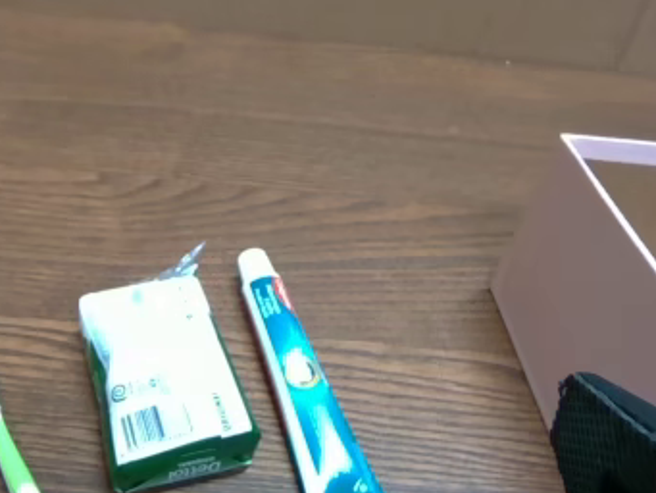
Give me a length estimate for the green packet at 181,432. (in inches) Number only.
3
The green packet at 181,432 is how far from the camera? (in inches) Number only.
9
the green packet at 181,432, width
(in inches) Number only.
2
